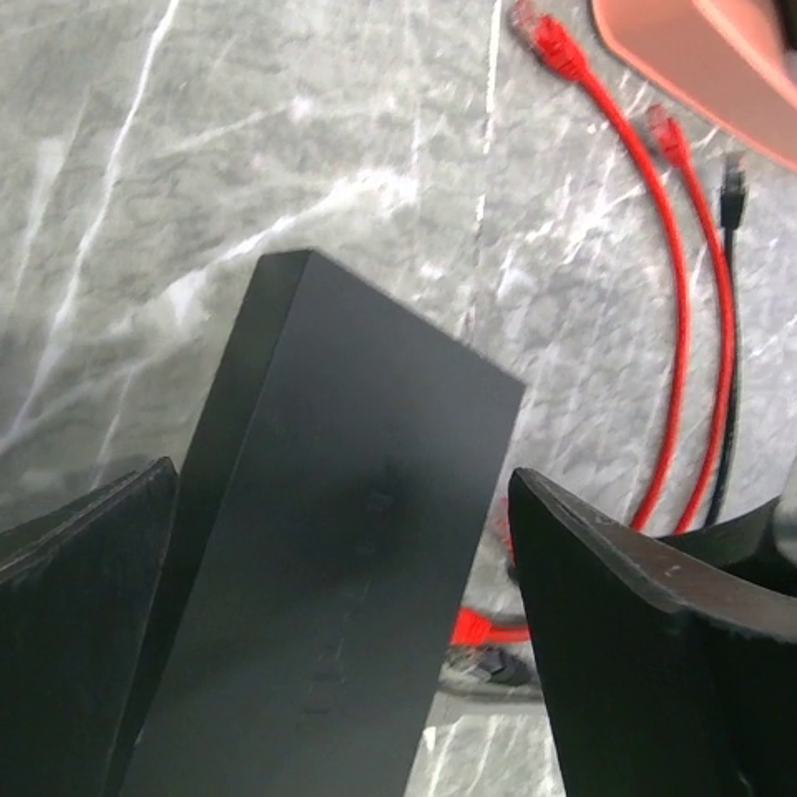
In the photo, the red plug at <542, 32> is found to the right of the gripper.
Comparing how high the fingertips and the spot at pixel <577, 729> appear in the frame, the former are higher.
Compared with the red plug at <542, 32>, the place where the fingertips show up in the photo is lower.
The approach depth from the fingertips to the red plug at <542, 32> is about 0.19 meters.
